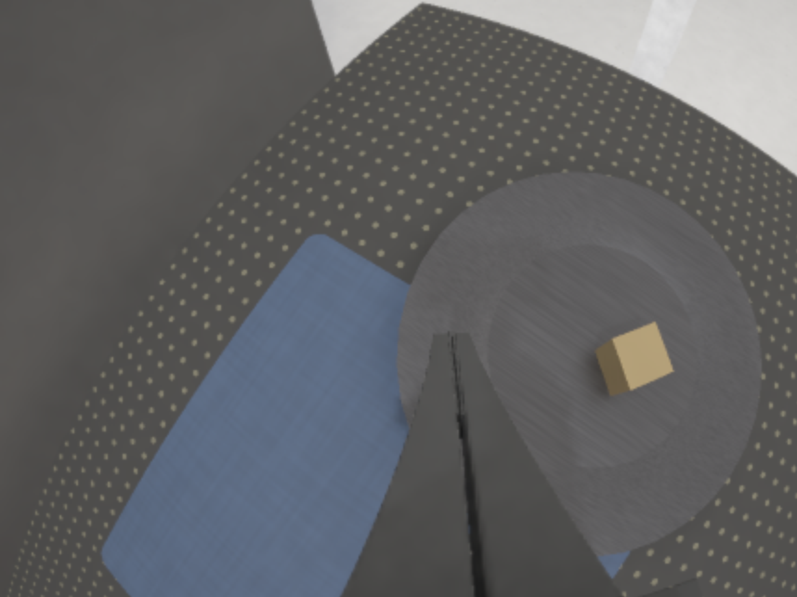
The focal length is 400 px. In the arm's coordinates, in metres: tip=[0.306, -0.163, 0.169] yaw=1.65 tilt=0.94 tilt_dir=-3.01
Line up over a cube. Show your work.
Cube: pixel (634, 359)
Going straight down, the gripper lands at: (451, 380)
Gap right in the image ~ 0.101 m
Gap up in the image ~ 0.000 m
Image right, in the arm's axes = (cos(yaw), sin(yaw)) = (cos(1.65), sin(1.65)) = (-0.079, 0.997)
Image up, in the arm's axes = (-sin(yaw), cos(yaw)) = (-0.997, -0.079)
Move = gap right * image right + gap up * image up = 0.101 * (-0.079, 0.997) + 0.000 * (-0.997, -0.079) = (-0.008, 0.101) m
Target = tip + move = (0.306, -0.163) + (-0.008, 0.101) = (0.298, -0.062) m
Distance to move = sqrt((-0.008)**2 + 0.101**2) = 0.101 m
Lined up before moving (within 0.02 m)? 0.101 >= 0.02, so no
